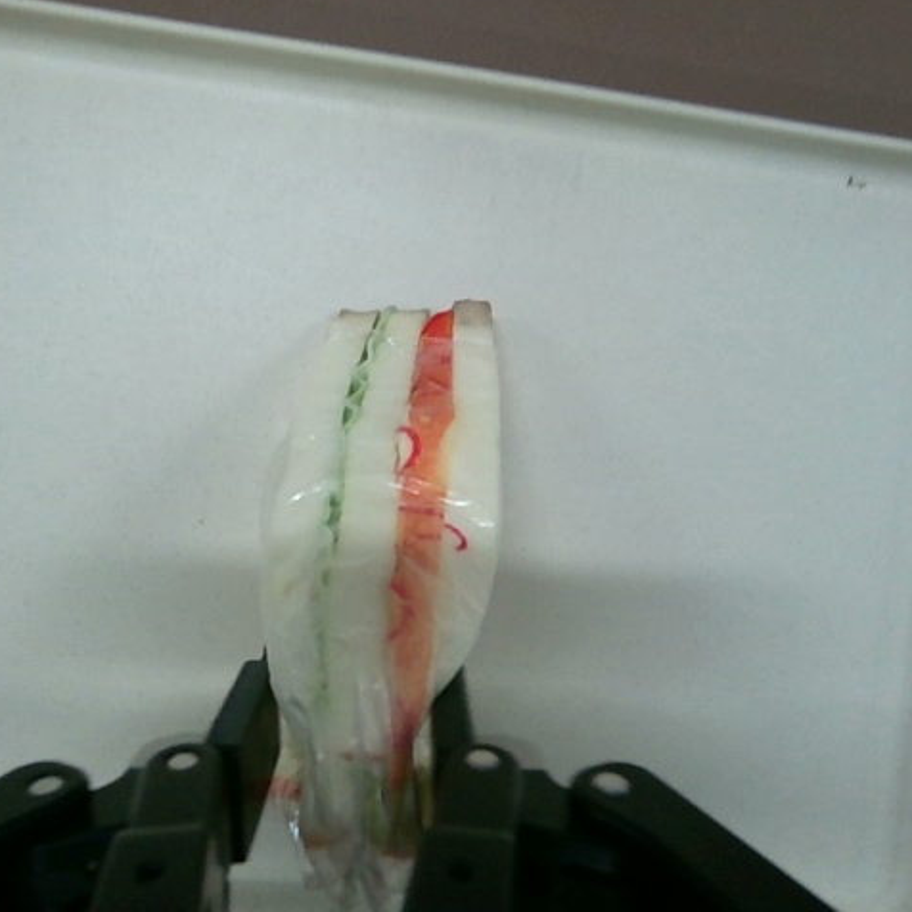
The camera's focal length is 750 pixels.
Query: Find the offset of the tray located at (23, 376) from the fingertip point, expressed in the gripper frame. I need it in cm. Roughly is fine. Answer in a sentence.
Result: The end effector reaches the tray with its fingertips after moving 10 cm to the left, 7 cm up and 6 cm forward.
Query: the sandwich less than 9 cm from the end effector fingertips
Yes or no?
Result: Yes.
